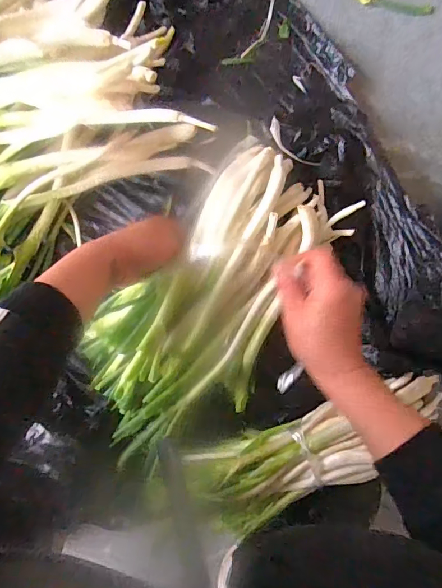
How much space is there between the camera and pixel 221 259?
1.576 ft

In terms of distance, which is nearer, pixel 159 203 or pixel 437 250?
pixel 437 250

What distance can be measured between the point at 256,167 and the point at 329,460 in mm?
358

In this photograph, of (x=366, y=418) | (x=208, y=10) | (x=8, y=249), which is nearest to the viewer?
(x=366, y=418)

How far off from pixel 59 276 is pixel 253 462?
1.038 feet

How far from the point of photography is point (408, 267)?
491 mm

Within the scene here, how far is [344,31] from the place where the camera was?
499mm

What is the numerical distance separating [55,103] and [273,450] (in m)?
0.488

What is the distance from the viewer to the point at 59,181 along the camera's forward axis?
52.0cm

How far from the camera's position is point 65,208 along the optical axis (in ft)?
1.825

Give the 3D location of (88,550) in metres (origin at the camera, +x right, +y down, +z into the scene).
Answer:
(-0.205, 0.397, 0.659)

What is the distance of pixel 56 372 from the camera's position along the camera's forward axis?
570mm

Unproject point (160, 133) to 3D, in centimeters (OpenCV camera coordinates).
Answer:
(-7.3, -19.6, 52.0)

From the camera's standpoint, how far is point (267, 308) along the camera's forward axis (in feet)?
1.668

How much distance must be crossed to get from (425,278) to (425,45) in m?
0.270

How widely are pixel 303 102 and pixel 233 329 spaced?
0.285 metres

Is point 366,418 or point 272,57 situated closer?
point 366,418

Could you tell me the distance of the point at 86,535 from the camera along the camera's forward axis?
0.657 metres

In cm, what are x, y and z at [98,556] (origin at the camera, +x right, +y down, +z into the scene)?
(-18.8, 40.5, 65.6)

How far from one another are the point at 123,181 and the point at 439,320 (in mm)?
406

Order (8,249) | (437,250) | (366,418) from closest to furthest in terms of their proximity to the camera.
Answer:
(366,418)
(437,250)
(8,249)

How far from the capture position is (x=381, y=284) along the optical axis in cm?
52.3
